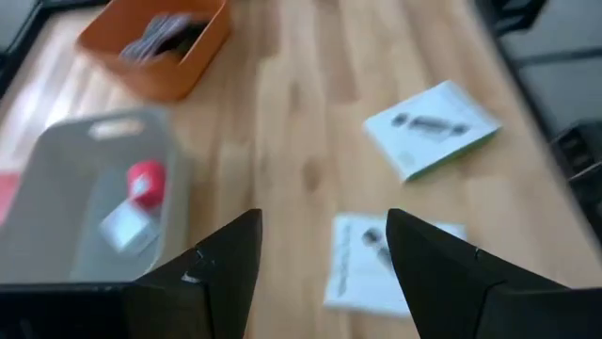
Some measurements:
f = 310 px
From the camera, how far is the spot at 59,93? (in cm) about 46.7 centimeters
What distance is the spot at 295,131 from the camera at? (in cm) about 37.9 centimeters
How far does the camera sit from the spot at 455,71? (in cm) about 39.5 centimeters
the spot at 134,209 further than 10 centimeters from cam yep
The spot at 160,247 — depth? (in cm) about 26.0 centimeters
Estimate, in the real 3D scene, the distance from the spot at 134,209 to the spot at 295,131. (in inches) about 7.9 inches
